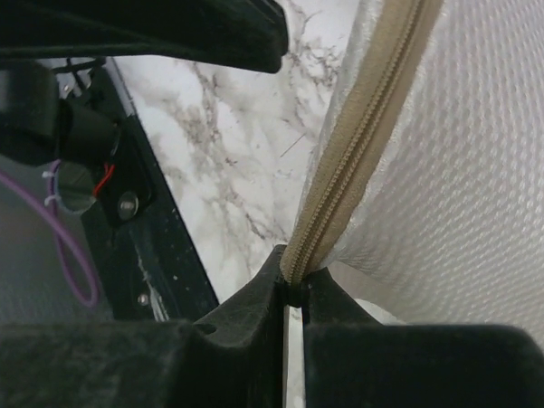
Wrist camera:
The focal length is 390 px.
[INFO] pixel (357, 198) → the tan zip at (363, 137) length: 0.016 m
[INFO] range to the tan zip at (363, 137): 0.090 m
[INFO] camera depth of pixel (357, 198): 0.097 m
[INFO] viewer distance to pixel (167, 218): 0.416 m
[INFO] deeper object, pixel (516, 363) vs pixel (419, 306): pixel (419, 306)
